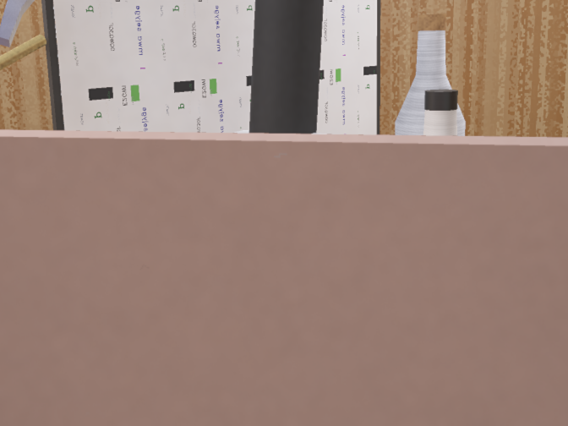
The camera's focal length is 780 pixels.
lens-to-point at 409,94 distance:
85.3 cm
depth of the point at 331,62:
108.5 cm
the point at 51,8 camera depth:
79.1 cm
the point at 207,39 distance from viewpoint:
93.2 cm
